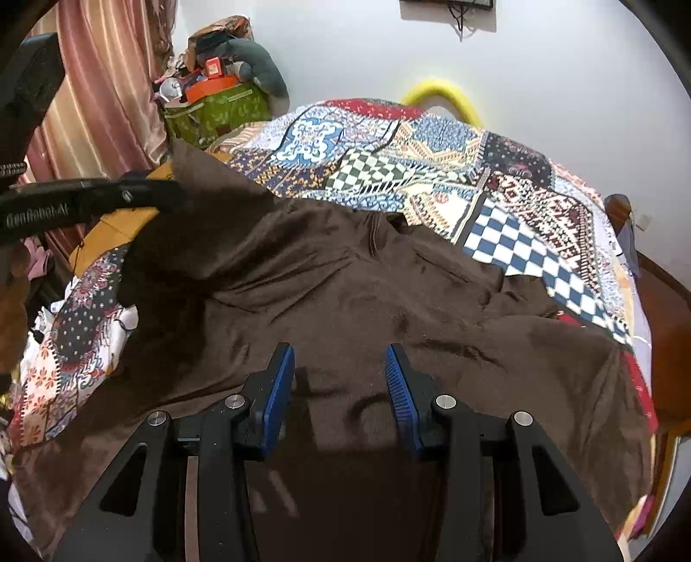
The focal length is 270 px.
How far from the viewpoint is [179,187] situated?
13.4 cm

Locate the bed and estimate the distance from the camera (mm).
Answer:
[432,147], 420 mm

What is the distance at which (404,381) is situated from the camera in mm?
88

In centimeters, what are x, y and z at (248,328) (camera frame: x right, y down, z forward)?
(-5.5, 2.5, 15.8)

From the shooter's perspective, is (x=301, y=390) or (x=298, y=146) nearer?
(x=301, y=390)

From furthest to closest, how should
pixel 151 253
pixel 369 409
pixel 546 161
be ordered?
1. pixel 546 161
2. pixel 151 253
3. pixel 369 409

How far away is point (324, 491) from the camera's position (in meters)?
0.09

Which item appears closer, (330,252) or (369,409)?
(369,409)

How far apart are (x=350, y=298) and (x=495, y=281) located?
10.3cm

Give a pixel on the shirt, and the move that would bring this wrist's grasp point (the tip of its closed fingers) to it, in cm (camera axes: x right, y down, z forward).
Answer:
(346, 277), offset (0.5, -4.3, 4.5)

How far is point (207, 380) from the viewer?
137 millimetres

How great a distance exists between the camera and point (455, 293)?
0.536ft

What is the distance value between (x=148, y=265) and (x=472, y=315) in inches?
8.47

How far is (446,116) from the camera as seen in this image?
98.8cm

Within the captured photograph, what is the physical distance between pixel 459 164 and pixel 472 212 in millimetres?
233

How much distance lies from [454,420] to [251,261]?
0.513 ft

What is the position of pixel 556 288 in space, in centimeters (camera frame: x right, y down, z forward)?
(17.3, 0.1, 15.7)

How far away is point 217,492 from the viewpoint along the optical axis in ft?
0.14

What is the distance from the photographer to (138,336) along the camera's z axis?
0.507 ft
